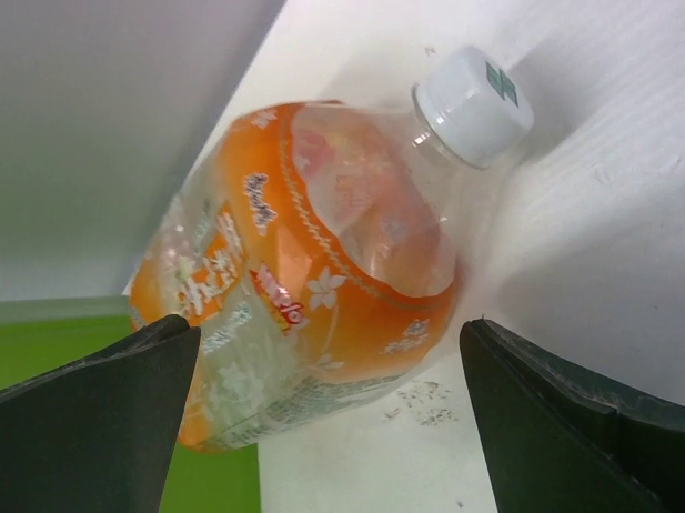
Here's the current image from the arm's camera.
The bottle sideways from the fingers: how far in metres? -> Probably 0.006 m to the left.
